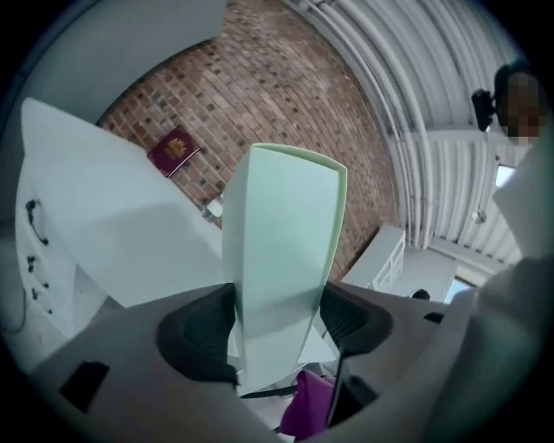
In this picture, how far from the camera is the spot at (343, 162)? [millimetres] 916 mm
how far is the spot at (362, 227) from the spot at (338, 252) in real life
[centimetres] 38.5 cm
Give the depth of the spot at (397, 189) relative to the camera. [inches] 55.2 in
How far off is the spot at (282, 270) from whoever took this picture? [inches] 2.5 in
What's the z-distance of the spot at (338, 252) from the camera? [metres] 1.142 m
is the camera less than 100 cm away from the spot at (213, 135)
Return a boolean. True
